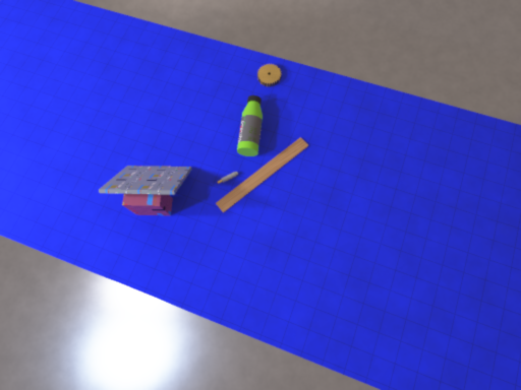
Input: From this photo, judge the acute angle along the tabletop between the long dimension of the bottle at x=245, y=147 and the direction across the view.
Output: 84 deg
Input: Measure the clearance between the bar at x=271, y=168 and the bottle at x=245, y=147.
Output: 26 millimeters
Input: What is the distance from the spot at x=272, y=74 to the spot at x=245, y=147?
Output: 202 millimeters
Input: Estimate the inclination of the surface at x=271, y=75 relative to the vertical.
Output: 90 deg
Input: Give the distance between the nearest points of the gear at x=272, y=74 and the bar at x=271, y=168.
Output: 141 millimeters
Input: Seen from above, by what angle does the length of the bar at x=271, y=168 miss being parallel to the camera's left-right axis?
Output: 39 deg
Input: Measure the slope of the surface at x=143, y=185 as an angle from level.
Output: 48 deg
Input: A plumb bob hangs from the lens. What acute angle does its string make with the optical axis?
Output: 18 deg
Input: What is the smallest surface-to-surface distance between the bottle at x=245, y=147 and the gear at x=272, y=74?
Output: 47 millimeters
